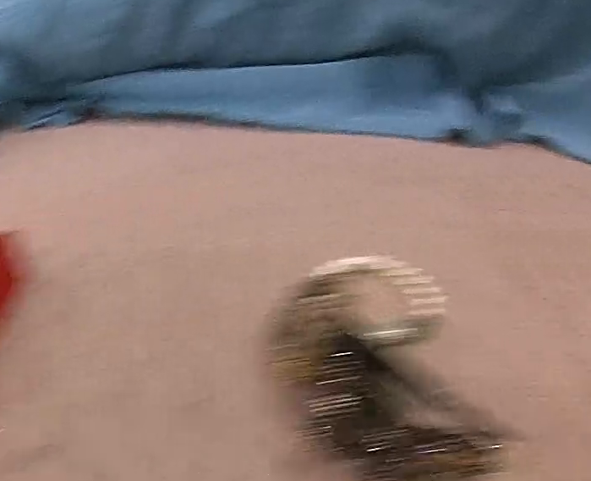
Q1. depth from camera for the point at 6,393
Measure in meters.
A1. about 0.233 meters

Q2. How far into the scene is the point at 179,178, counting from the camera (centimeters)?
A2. about 39.5 centimeters

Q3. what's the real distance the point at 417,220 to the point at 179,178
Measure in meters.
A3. about 0.179 meters

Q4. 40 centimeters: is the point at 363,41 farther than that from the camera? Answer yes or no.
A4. yes

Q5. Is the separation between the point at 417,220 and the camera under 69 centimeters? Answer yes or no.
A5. yes

